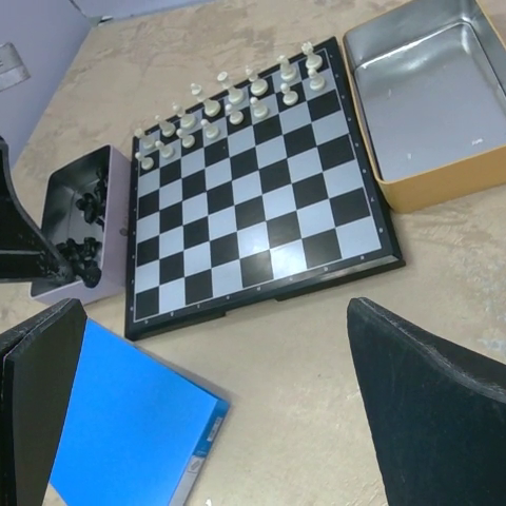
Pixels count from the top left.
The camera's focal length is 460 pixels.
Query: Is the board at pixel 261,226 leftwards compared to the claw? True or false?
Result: False.
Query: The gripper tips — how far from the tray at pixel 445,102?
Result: About 36.8 centimetres.
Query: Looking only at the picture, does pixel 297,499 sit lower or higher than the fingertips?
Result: Lower.
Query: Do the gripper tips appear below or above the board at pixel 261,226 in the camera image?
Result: Below.
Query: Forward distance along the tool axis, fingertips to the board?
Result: About 22.0 centimetres.
